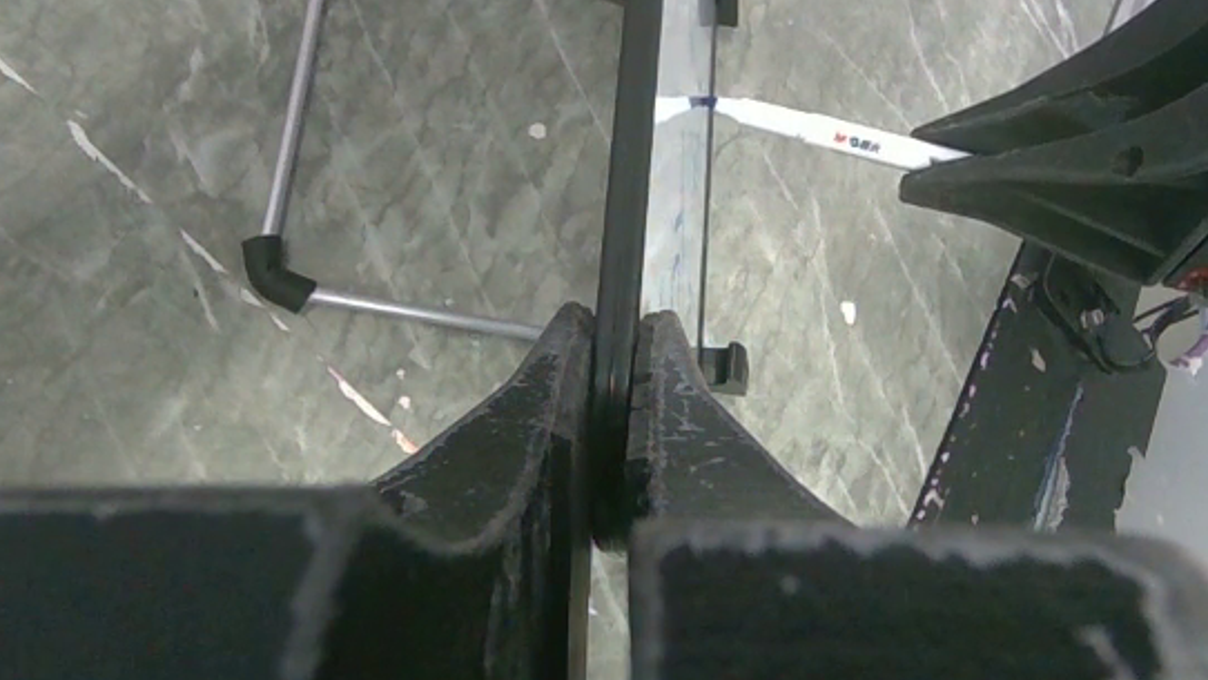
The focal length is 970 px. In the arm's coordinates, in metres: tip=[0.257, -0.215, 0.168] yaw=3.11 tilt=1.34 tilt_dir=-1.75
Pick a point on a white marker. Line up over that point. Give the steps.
White marker: pixel (832, 132)
Where the gripper would land: (323, 463)
Error right in the picture ~ 0.115 m
Error up in the picture ~ 0.100 m
Picture right, in the arm's axes = (cos(yaw), sin(yaw)) = (cos(3.11), sin(3.11)) = (-1.000, 0.032)
Picture up, in the arm's axes = (-sin(yaw), cos(yaw)) = (-0.032, -1.000)
Move = error right * picture right + error up * picture up = 0.115 * (-1.000, 0.032) + 0.100 * (-0.032, -1.000) = (-0.118, -0.096) m
Goal = tip + move = (0.257, -0.215) + (-0.118, -0.096) = (0.139, -0.311) m
Distance to move = sqrt((-0.118)**2 + (-0.096)**2) = 0.152 m
Lined up to begin with (within 0.02 m)? 0.152 >= 0.02, so no
